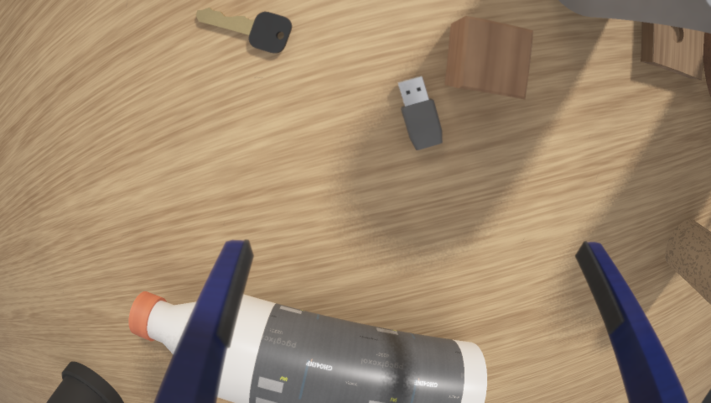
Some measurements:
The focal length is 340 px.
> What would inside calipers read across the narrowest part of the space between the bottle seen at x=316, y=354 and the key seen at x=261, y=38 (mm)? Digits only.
133
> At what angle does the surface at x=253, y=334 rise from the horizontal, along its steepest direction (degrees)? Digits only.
67
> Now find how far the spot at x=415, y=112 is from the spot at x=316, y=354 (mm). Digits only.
130
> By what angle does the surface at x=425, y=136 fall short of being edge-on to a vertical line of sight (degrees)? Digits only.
87
